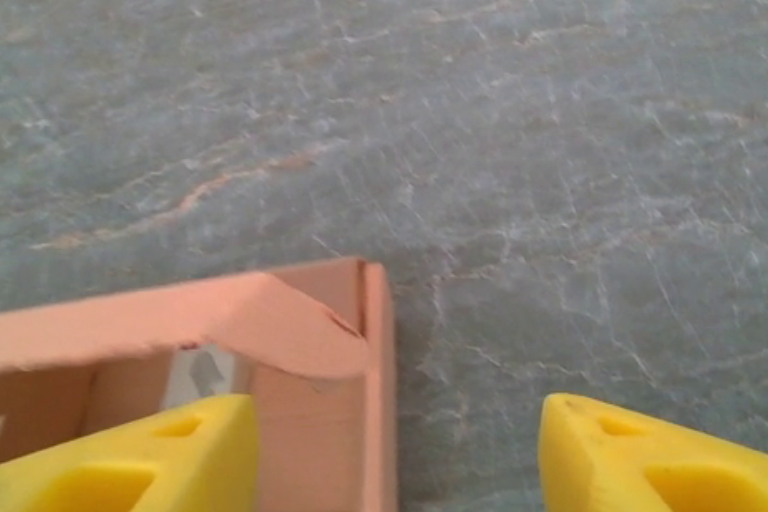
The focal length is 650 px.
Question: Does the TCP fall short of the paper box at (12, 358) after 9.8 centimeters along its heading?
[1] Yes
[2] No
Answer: [2] No

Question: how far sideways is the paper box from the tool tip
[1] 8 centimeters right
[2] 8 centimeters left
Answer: [2] 8 centimeters left

